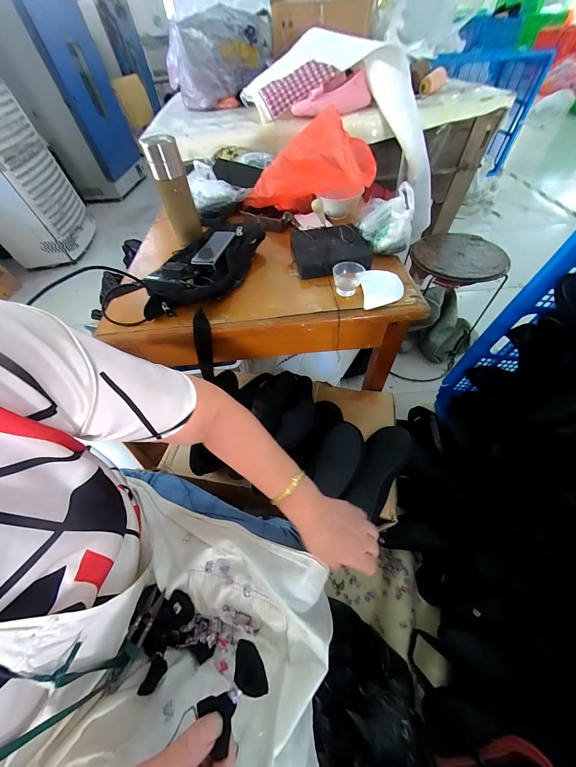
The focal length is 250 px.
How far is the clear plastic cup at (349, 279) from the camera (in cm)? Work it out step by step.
Edge pixels: (348, 261), (348, 297)
Physical span ≈ 6.7 cm
Span in the image = 297 − 261 = 36 px
Distance = focal length × physical span ÷ span in the image = 250 × 6.7 ÷ 36 = 46.5 cm
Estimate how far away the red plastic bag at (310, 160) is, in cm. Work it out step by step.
Edge pixels: (245, 204), (341, 119)
Physical span ≈ 29.8 cm
Span in the image = √((341 − 245)² + (204 − 119)²) = 128 px
Distance = focal length × physical span ÷ span in the image = 250 × 29.8 ÷ 128 = 58.2 cm
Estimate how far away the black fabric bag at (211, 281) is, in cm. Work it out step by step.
Edge pixels: (144, 316), (264, 230)
Physical span ≈ 30.4 cm
Span in the image = √((264 − 144)² + (316 − 230)²) = 148 px
Distance = focal length × physical span ÷ span in the image = 250 × 30.4 ÷ 148 = 51.4 cm
